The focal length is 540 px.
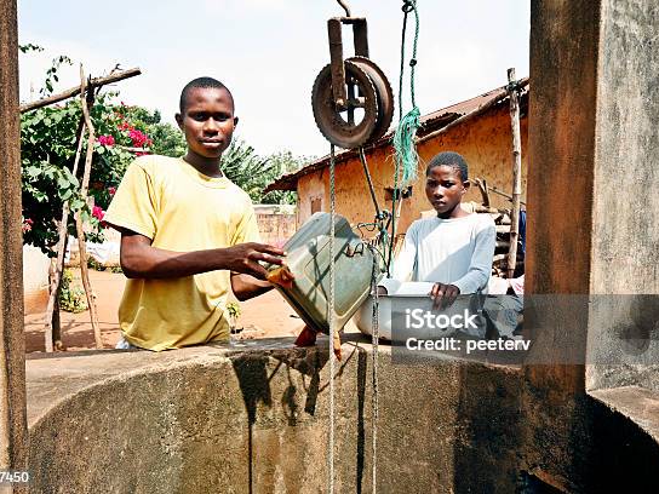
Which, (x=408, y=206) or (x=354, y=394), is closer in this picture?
(x=354, y=394)

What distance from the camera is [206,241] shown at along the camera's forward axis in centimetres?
210

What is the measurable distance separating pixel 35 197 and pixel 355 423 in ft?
14.1

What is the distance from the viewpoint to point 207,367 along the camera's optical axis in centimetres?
212

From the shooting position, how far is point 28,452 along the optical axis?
1270 millimetres

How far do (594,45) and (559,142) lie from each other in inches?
12.7

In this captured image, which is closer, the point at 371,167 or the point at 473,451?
the point at 473,451

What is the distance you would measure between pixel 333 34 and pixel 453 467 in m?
1.78

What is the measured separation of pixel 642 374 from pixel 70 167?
17.4 feet

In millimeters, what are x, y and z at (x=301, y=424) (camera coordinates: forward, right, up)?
(2343, -124, -768)

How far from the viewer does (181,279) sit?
6.89 feet

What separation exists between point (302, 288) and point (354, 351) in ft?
2.07

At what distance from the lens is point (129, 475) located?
189 cm

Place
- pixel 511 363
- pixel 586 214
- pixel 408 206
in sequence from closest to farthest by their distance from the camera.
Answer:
pixel 586 214, pixel 511 363, pixel 408 206

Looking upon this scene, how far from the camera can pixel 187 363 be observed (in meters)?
2.07

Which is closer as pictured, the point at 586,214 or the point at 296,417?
the point at 586,214

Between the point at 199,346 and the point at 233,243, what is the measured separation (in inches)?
17.7

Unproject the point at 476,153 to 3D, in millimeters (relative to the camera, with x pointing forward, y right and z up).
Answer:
(7202, 1951, 1246)

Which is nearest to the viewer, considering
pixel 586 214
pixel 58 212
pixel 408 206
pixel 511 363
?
pixel 586 214

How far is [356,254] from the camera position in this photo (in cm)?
206

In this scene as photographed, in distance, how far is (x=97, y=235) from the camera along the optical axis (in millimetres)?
6705

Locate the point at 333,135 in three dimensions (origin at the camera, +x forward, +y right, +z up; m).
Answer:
(1.82, 0.01, 0.38)

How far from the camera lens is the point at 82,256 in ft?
16.4
